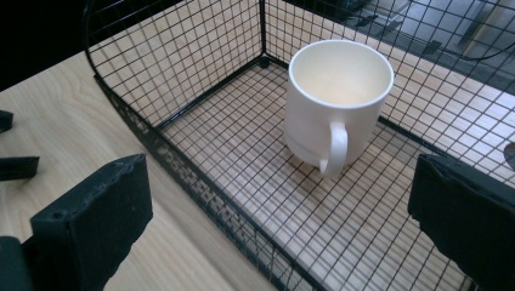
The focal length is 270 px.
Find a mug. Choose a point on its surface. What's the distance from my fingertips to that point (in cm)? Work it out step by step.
Where the fingertips would meet: at (277, 160), depth ≈ 11.2 cm
Mug: at (337, 97), depth ≈ 26.5 cm
Ahead = object depth - fingertip depth = 26.5 - 11.2 = 15.3 cm
Right of the fingertips ≈ 7.2 cm
Down from the fingertips ≈ -5.5 cm
Distance = √(ahead² + right² + down²) = √(15.3² + 7.2² + (-5.5)²) = 17.8 cm
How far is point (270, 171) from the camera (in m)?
0.271
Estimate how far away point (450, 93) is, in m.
0.314
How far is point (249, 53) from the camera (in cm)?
38.6
